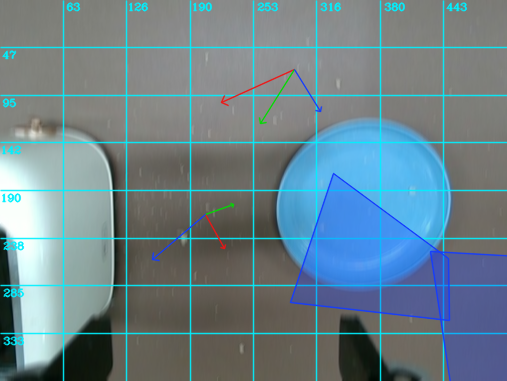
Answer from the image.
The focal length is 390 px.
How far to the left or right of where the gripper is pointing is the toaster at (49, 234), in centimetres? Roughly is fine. left by 15 cm
